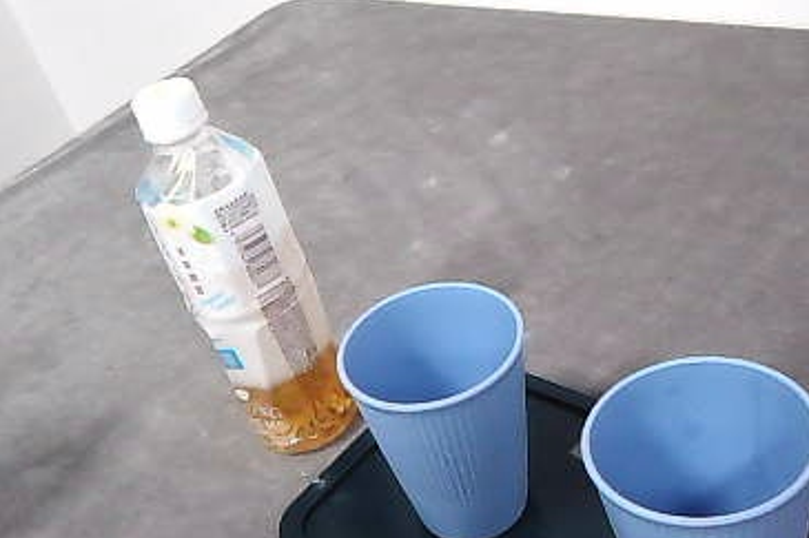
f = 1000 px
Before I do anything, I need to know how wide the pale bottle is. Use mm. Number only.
61

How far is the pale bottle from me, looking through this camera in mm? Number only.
467

